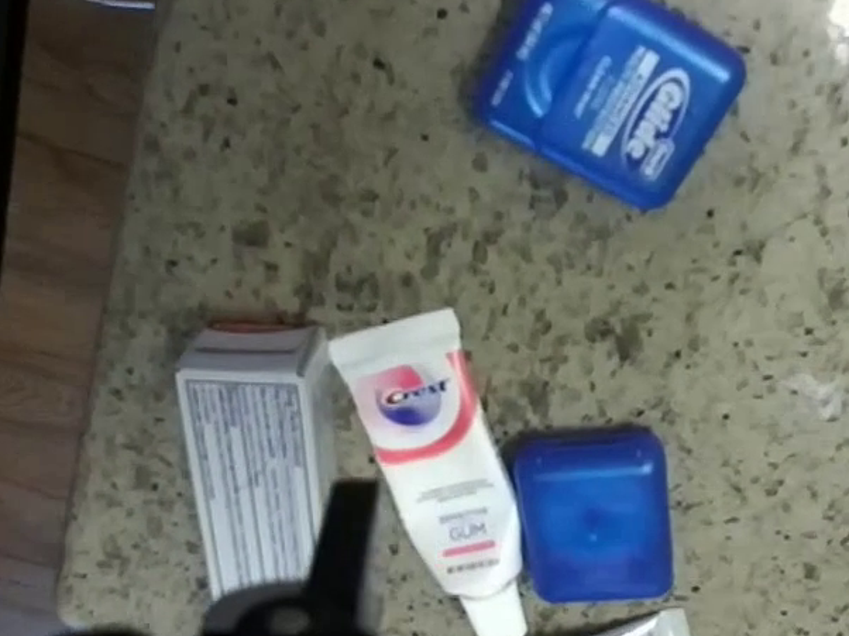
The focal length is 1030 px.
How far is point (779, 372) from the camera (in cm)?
27.6
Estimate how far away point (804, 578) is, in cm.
30.7
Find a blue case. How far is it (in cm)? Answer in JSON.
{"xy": [611, 82], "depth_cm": 22.7}
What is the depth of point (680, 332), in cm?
27.3
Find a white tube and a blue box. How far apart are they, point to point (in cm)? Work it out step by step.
White tube: at (437, 477), depth ≈ 29.4 cm
Blue box: at (597, 519), depth ≈ 28.4 cm
Difference in the image plane ≈ 4.5 cm
Depth difference = 29.4 - 28.4 = 1.0 cm
Straight-line distance = √(difference in the image plane² + depth difference²) = √(4.5² + 1.0²) = 4.6 cm
